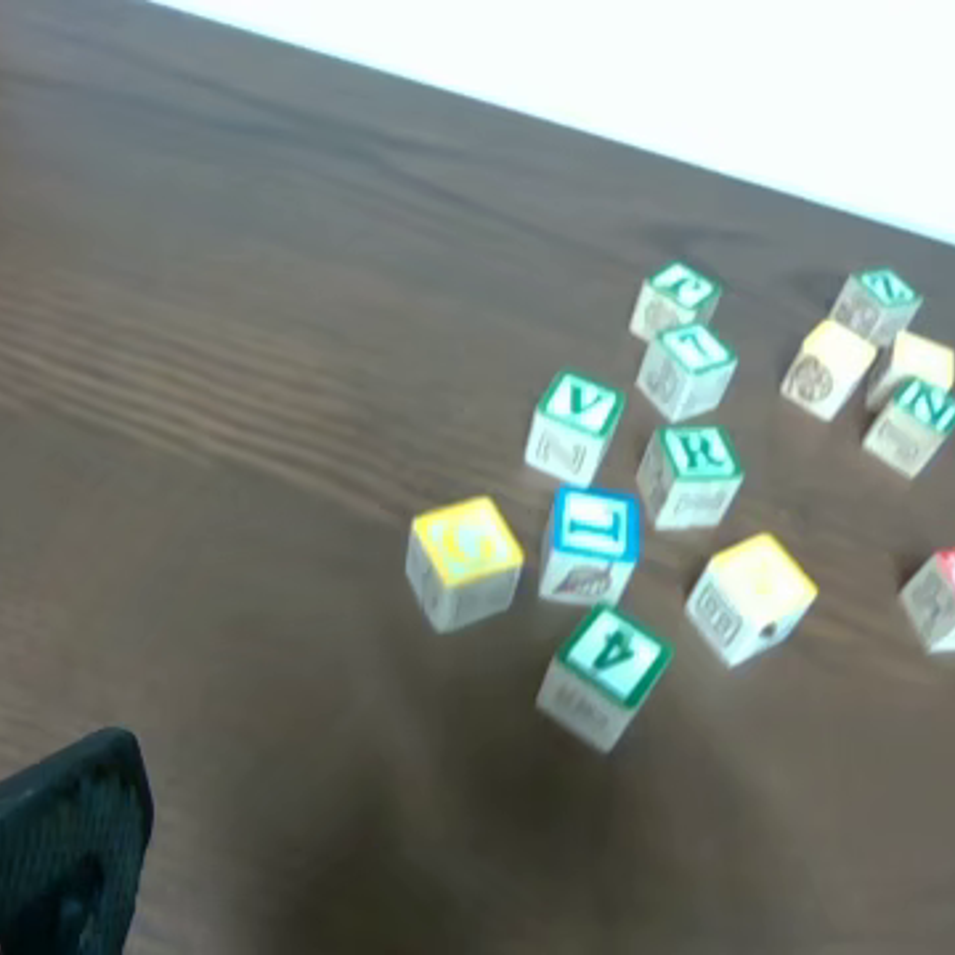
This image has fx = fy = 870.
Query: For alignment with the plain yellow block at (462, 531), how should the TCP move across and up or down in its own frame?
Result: It's 31 mm left and 75 mm down.
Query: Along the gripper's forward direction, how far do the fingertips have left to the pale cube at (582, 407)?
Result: 256 mm along the approach axis.
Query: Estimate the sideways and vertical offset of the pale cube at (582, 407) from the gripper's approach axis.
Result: Move 11 mm right and 55 mm down.
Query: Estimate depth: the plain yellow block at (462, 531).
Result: Looks like 298 mm.
